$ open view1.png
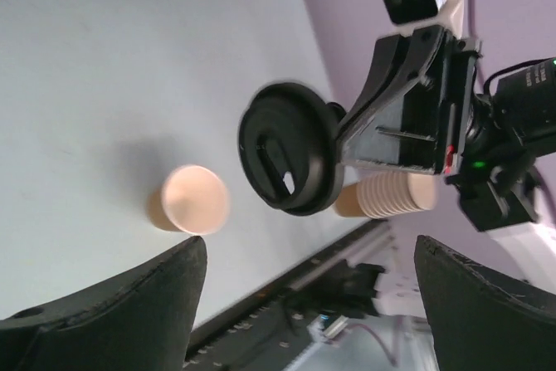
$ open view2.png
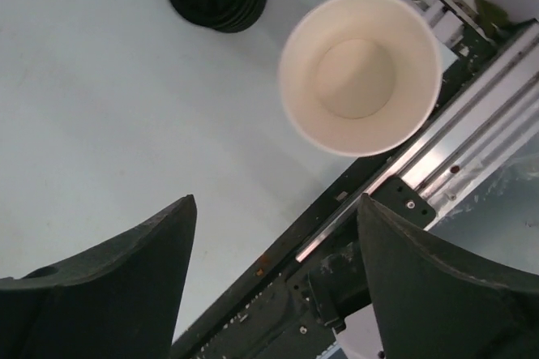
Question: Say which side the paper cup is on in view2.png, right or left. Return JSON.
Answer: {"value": "right"}

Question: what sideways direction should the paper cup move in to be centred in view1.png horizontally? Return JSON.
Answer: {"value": "right"}

